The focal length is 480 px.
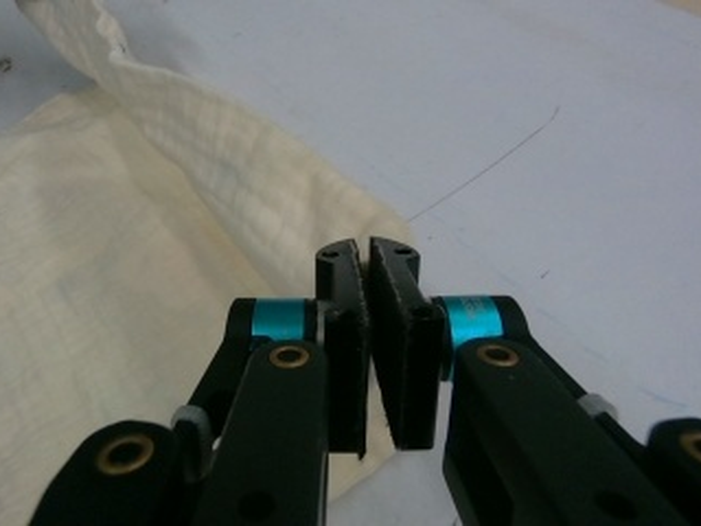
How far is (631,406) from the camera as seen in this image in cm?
16.7

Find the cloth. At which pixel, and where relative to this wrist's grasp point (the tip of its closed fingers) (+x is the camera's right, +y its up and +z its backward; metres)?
(71, 288), offset (-0.127, -0.003, -0.094)

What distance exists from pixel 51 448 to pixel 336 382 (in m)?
0.149

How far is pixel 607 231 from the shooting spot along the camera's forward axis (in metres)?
0.205

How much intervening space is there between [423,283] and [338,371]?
0.122m

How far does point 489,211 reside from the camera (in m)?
0.215

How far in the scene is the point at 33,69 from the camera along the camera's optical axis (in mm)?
309

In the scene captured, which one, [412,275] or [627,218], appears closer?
[412,275]

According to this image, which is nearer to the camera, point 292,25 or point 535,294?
point 535,294

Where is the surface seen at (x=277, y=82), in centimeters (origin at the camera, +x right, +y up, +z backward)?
(-4.3, 10.5, -27.4)

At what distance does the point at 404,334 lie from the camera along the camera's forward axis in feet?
0.262

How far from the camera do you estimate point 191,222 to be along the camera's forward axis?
0.222 metres

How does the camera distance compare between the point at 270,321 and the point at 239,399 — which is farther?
the point at 270,321

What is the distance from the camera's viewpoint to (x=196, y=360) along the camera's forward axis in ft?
0.604

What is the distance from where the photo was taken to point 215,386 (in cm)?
7.3

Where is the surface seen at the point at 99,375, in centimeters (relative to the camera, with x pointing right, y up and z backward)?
(-10.1, -4.5, -18.2)

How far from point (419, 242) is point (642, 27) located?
0.192 meters

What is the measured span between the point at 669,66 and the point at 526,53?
0.227 feet
